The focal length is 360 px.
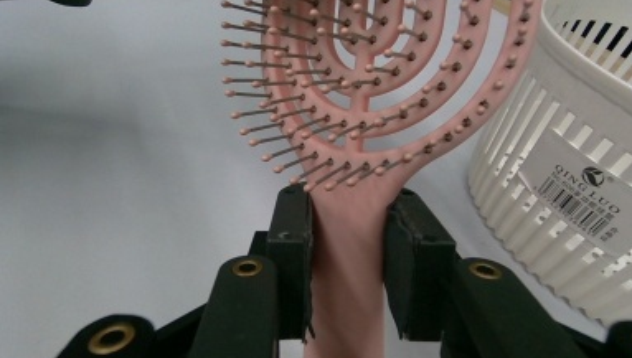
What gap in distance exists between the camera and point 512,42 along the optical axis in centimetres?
6.7

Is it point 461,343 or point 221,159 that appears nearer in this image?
point 461,343

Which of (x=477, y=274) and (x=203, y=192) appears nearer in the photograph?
(x=477, y=274)

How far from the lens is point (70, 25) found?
0.331 metres

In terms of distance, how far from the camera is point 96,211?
0.194 metres

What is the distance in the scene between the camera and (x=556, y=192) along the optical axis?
0.151 m

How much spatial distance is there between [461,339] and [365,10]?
0.233ft

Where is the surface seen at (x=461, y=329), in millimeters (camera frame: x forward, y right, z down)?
(66, 27, 28)

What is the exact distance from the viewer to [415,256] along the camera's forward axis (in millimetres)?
70

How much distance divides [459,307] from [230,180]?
0.171m

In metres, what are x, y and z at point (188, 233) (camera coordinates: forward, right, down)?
(0.189, -0.068, 0.029)

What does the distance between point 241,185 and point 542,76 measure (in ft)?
0.519

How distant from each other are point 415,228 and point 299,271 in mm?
25

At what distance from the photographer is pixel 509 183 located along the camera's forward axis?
0.175m

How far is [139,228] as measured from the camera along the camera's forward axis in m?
0.188

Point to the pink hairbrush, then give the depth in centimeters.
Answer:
[357,86], 7.9 centimeters

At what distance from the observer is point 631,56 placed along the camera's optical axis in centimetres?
20.0

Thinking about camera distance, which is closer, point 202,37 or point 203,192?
point 203,192
